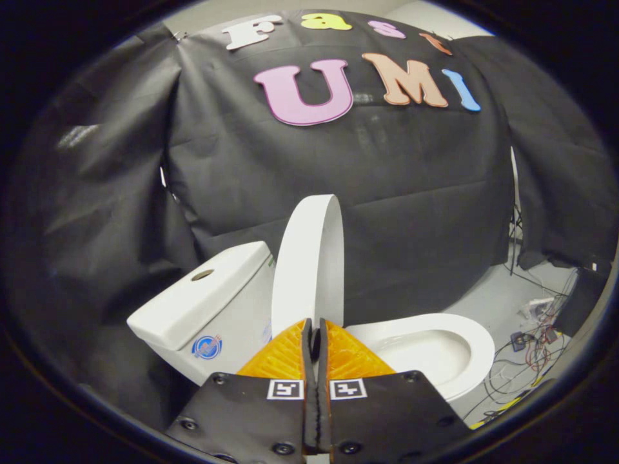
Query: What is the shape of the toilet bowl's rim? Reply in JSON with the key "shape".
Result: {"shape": "oval"}
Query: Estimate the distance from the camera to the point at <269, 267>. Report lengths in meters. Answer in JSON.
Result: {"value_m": 0.436}
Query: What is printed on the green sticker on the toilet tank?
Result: The sticker is blue, not green.
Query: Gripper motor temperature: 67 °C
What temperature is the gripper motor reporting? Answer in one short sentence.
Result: The gripper motor is reporting 67 °C.
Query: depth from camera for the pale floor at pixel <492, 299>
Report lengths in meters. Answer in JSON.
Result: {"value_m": 0.705}
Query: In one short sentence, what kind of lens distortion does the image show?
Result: The image has strong fisheye distortion with dark, curved edges.
